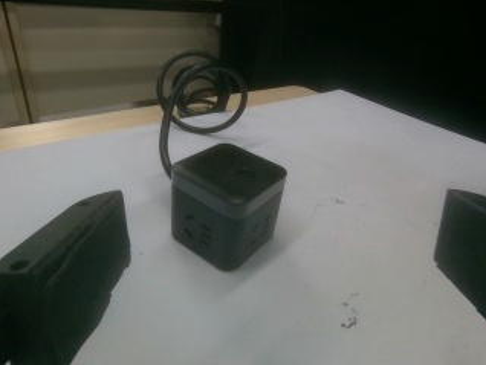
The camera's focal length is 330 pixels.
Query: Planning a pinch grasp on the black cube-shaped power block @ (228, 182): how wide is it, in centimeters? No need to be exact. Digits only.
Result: 7
